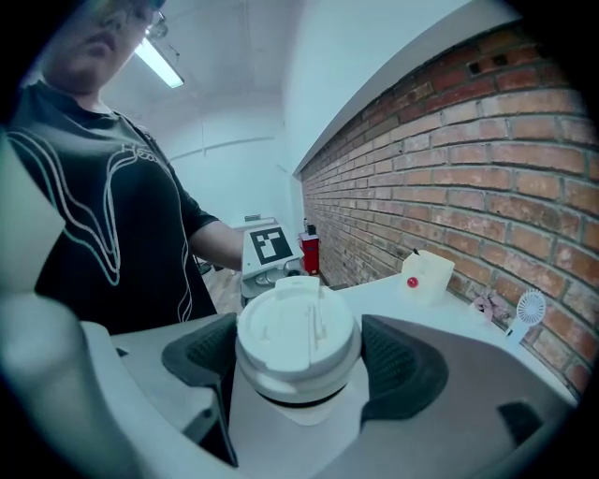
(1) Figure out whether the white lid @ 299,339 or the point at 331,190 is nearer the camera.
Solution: the white lid @ 299,339
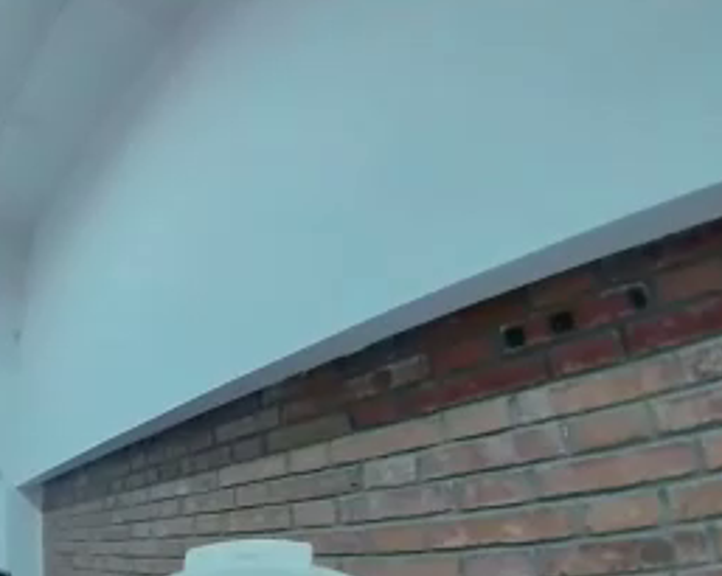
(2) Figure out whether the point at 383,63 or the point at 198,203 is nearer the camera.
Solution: the point at 383,63
